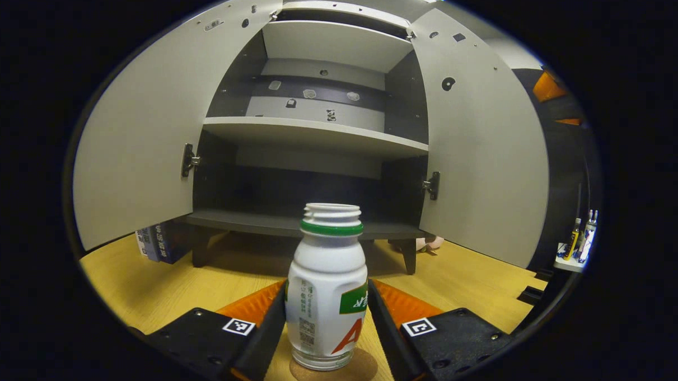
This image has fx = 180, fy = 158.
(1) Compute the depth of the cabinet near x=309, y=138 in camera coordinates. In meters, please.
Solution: 0.352 meters.
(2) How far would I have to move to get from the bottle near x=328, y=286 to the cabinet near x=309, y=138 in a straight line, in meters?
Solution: 0.328 meters.
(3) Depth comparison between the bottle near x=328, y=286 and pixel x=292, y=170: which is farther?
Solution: Pixel x=292, y=170.
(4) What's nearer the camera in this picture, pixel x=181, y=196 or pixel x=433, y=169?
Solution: Pixel x=181, y=196.
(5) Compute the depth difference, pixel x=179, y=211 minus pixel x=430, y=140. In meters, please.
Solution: -0.136 meters.
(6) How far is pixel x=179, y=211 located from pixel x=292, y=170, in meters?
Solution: 0.337 meters.
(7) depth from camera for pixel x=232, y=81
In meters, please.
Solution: 0.294 meters.
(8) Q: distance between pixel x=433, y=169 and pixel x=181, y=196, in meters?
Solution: 0.460 meters.
